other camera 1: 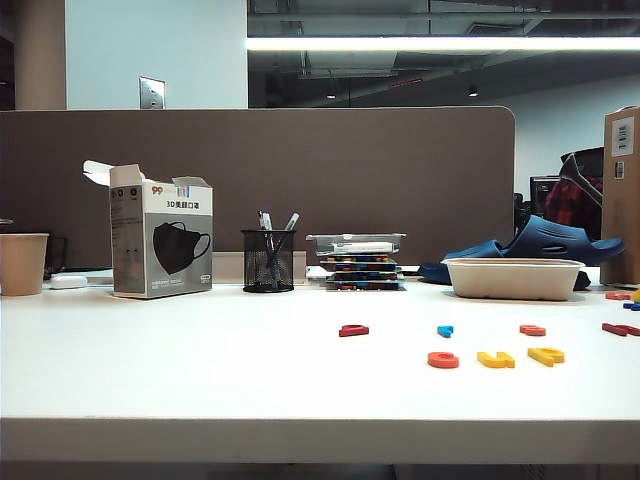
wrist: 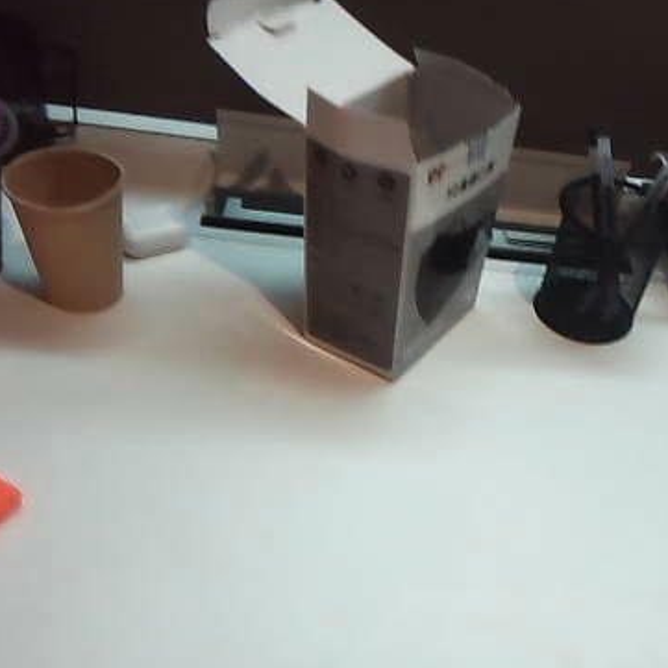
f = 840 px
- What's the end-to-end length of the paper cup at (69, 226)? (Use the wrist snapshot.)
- It measures roughly 11 centimeters.
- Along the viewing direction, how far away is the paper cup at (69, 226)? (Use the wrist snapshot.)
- 54 centimeters or so.
